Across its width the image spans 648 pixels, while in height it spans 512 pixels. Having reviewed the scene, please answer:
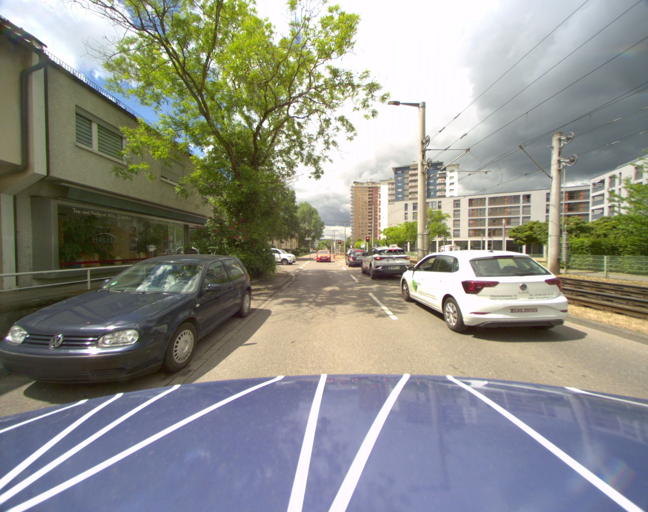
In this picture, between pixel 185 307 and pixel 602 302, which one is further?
pixel 602 302

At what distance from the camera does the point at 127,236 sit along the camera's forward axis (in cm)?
1043

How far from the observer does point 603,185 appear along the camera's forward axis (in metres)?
48.0

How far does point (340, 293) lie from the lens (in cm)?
939

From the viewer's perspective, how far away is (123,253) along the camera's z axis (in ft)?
33.8

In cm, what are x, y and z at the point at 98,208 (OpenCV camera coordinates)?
(-781, -164, 845)

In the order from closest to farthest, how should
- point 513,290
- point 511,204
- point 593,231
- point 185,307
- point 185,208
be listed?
point 185,307
point 513,290
point 185,208
point 593,231
point 511,204

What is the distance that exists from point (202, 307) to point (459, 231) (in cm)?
7686

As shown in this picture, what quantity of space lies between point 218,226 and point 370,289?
6.88 m

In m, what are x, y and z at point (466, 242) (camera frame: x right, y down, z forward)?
(43.09, -4.01, 74.12)

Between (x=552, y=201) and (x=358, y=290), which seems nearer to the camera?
(x=358, y=290)

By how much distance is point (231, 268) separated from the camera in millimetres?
5413

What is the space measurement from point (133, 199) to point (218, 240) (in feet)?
11.7

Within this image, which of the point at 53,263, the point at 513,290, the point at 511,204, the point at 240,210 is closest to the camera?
the point at 513,290

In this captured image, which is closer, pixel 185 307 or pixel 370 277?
pixel 185 307

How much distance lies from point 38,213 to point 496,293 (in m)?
11.4

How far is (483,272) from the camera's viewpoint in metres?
4.18

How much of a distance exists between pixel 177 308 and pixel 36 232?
24.0ft

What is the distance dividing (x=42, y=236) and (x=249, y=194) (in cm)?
593

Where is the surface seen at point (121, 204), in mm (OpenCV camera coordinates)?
(-7676, -1963, 9247)

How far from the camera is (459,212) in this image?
68700mm

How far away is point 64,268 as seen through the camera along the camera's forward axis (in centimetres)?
742

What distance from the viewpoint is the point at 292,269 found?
1917cm
